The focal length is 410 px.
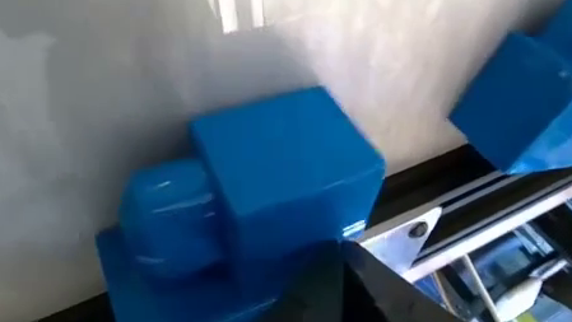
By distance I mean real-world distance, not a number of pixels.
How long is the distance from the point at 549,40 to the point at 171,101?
11.5 centimetres

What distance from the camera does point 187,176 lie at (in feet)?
0.303

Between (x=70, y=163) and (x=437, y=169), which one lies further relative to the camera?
(x=437, y=169)

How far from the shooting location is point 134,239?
0.308ft

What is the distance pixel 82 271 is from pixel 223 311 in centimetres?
5.0

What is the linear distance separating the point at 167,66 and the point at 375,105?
68 mm

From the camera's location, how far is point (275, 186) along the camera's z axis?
0.294 feet

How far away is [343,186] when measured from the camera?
92mm

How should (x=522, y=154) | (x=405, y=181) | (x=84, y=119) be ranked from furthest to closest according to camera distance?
(x=405, y=181), (x=522, y=154), (x=84, y=119)

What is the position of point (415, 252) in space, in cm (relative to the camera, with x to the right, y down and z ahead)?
(6.0, 4.3, 18.7)

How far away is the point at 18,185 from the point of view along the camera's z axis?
90 mm

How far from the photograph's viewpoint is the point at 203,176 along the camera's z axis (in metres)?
0.093

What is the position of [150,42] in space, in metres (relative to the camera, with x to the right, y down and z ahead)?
(-0.026, -0.023, 0.082)

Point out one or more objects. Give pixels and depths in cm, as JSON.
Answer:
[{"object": "blue block", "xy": [252, 222], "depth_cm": 8.7}]

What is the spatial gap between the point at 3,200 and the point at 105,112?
31 millimetres

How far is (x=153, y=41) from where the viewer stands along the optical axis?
0.082 m

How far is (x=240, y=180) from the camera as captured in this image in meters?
0.090

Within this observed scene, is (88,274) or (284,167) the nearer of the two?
(284,167)
